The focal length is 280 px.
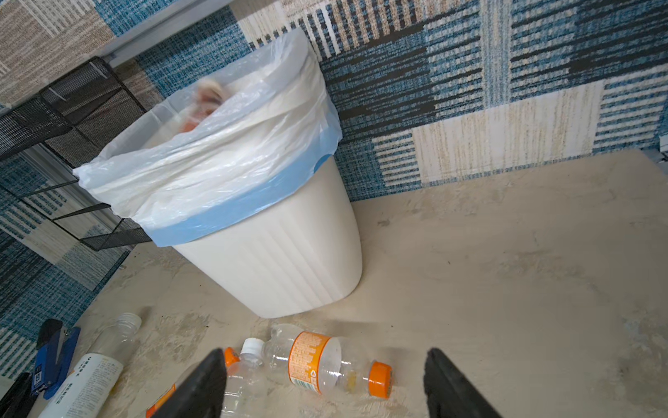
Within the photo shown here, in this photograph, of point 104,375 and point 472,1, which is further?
point 104,375

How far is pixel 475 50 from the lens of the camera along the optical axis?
39.0cm

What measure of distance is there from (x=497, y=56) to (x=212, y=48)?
428mm

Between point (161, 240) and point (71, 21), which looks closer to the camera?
point (161, 240)

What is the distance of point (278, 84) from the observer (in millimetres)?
218

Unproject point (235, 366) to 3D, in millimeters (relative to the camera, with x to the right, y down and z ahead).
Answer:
(-128, 192, 362)

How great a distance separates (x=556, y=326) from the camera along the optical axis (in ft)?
1.000

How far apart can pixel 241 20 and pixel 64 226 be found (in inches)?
27.37

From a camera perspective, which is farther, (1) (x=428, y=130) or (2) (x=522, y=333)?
(1) (x=428, y=130)

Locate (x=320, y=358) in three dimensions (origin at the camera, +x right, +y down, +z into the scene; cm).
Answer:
(-1.5, 15.4, 31.0)

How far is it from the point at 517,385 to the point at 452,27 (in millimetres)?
401

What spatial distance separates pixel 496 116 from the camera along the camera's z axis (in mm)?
441

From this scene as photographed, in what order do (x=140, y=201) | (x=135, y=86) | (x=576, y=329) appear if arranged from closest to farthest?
(x=140, y=201) → (x=576, y=329) → (x=135, y=86)

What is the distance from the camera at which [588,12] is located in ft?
1.129

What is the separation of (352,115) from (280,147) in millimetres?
275

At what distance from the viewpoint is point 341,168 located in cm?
55.7

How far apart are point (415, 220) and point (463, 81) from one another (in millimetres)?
209

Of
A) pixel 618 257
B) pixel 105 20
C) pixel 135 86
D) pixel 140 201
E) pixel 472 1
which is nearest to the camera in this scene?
pixel 140 201

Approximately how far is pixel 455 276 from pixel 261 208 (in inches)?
10.74

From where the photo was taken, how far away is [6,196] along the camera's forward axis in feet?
2.008

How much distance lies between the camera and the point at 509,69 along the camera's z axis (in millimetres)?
398

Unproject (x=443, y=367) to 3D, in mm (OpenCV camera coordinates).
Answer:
(32, 43, 83)

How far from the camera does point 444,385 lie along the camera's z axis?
8.0 centimetres
